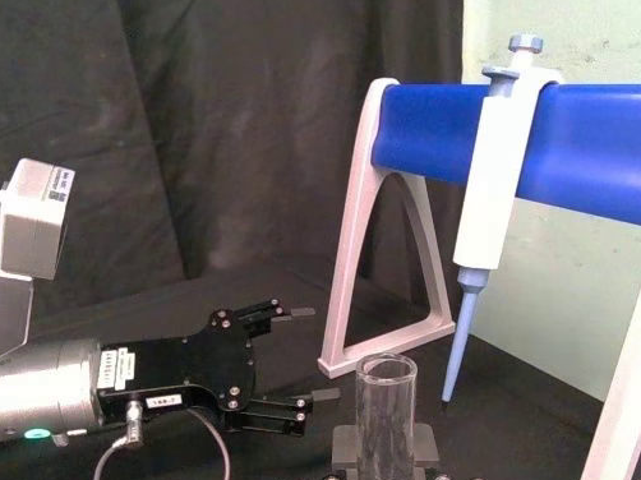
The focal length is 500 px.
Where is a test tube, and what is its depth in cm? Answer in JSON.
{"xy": [393, 401], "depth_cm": 13.8}
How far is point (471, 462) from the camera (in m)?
0.40
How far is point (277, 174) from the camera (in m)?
0.78
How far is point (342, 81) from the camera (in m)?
0.76
